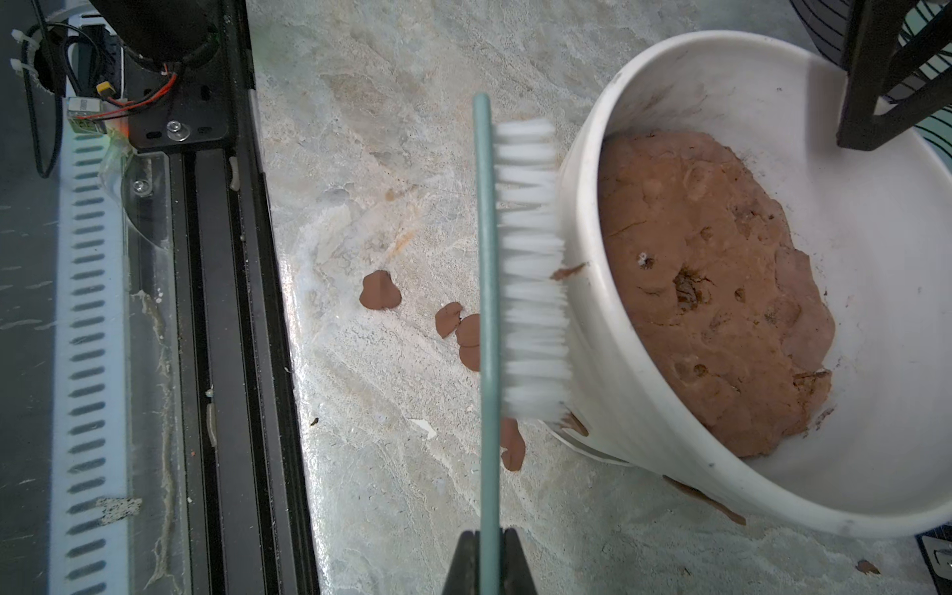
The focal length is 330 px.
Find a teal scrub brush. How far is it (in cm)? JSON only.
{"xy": [523, 319], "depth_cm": 8.5}
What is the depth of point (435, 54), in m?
0.287
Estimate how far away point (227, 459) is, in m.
0.222
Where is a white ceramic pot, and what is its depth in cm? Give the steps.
Pixel: (861, 480)
Edges: (755, 35), (755, 511)
Size in pixels = 511 - 35 = 476 px
Actual size ≈ 18.2 cm
Depth = focal length × actual size / size in pixels = 330 × 18.2 / 476 = 12.6 cm
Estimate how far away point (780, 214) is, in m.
0.175
